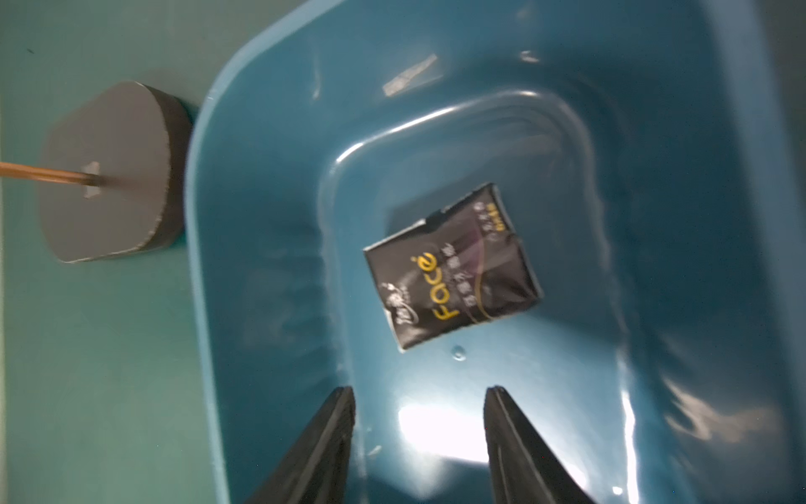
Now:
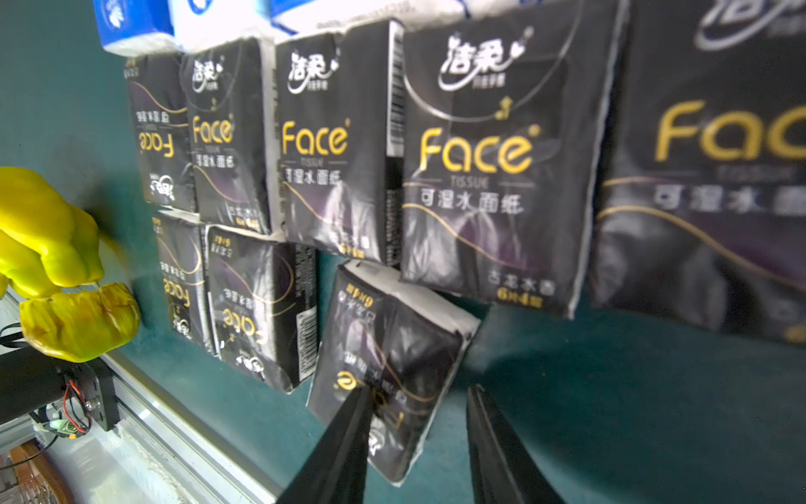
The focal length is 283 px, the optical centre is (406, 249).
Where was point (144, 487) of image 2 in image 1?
out of view
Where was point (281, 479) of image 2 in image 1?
out of view
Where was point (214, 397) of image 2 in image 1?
out of view
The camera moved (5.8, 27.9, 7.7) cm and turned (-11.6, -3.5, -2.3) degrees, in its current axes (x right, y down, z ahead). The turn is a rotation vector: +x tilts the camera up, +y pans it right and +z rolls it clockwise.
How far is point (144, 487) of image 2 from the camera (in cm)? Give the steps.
Same point in image 1: out of view, so can't triangulate
Estimated depth ≈ 27.8 cm
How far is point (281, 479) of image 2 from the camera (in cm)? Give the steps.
Same point in image 1: out of view, so can't triangulate
Estimated depth ≈ 17.0 cm
